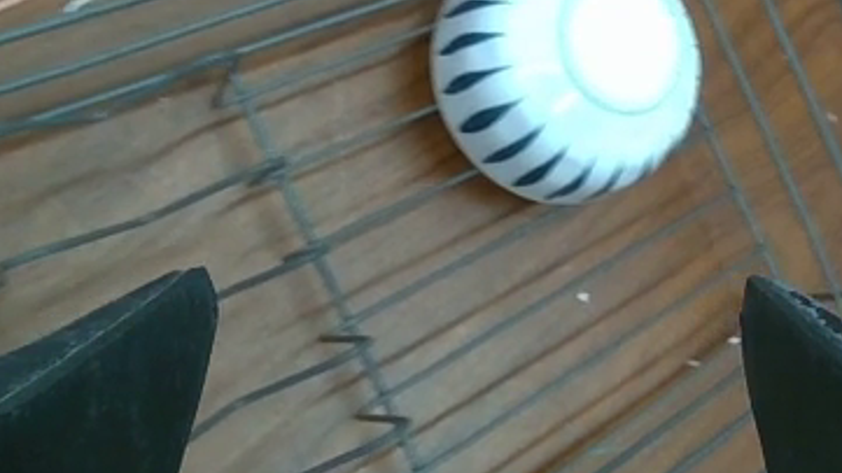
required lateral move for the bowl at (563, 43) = right
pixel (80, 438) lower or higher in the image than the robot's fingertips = lower
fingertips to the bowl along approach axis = 16.7 centimeters
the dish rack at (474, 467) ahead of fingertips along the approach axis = 6.3 centimeters
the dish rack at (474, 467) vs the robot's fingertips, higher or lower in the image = lower
